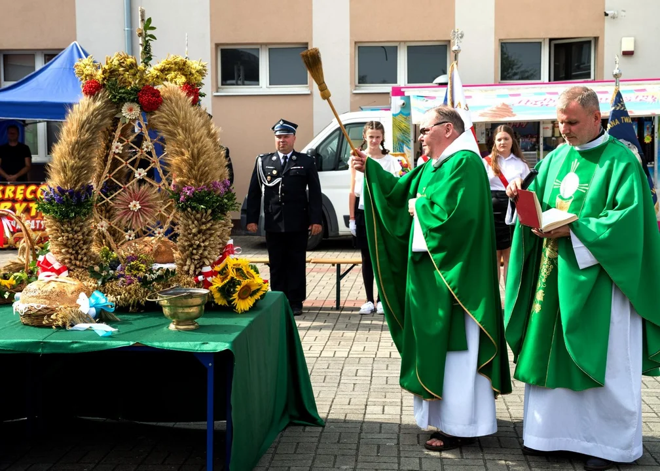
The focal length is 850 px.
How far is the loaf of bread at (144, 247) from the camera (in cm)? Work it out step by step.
Edges: (119, 247), (176, 252)
Actual size ≈ 30.5 cm
Size in pixels = sqrt((176 - 119)^2 + (252 - 247)^2) = 57 px
Depth = focal length * actual size / size in pixels = 850 * 30.5 / 57 = 454.8 cm
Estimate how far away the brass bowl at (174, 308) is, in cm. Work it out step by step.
Edges: (146, 298), (208, 298)
Actual size ≈ 28.5 cm
Size in pixels = 208 - 146 = 62 px
Depth = focal length * actual size / size in pixels = 850 * 28.5 / 62 = 390.7 cm
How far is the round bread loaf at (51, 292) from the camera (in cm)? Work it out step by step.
Edges: (20, 292), (92, 292)
Actual size ≈ 34.4 cm
Size in pixels = 92 - 20 = 72 px
Depth = focal length * actual size / size in pixels = 850 * 34.4 / 72 = 406.1 cm
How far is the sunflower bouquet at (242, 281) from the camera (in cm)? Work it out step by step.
Edges: (218, 265), (253, 306)
Actual size ≈ 28.1 cm
Size in pixels = sqrt((253 - 218)^2 + (306 - 265)^2) = 54 px
Depth = focal length * actual size / size in pixels = 850 * 28.1 / 54 = 442.3 cm
